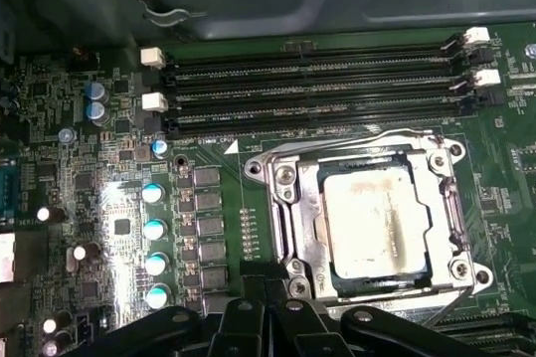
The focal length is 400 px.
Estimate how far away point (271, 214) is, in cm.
17.1
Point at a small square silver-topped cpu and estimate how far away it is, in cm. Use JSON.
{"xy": [377, 220], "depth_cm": 16.8}
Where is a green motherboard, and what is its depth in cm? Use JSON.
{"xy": [96, 175], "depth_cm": 17.4}
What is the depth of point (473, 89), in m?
0.180
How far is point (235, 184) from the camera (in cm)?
17.6
